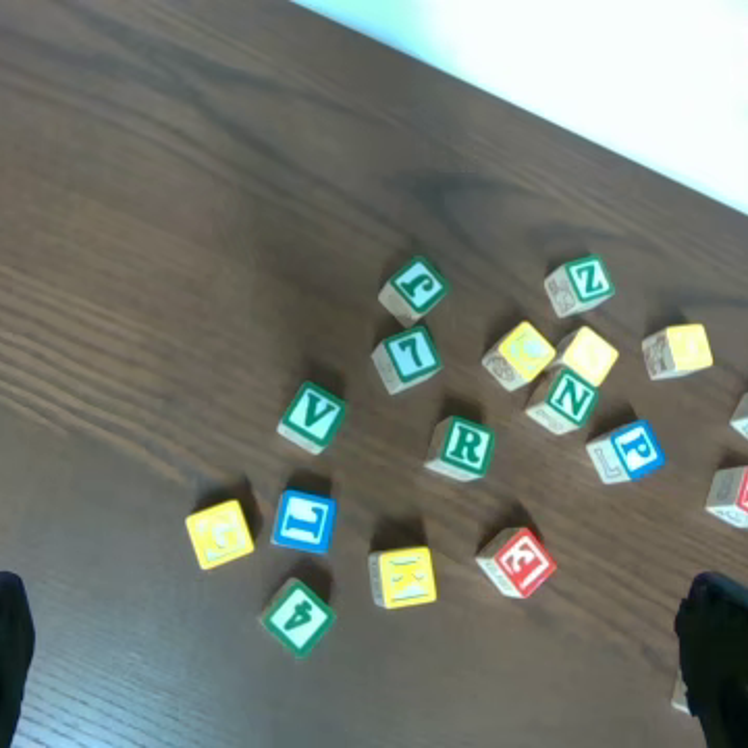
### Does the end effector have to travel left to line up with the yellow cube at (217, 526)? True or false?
true

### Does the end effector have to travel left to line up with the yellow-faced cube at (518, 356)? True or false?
false

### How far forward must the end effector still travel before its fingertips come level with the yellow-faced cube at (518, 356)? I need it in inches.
12.6 inches in the pointing direction.

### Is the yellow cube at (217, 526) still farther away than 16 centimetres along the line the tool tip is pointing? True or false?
true

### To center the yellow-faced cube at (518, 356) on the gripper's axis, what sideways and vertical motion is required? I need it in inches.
You'd move 4.2 inches to the right and 4.2 inches down.

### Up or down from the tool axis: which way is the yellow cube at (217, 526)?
To aim directly at the yellow cube at (217, 526), the end effector must shift, in its own frame, down.

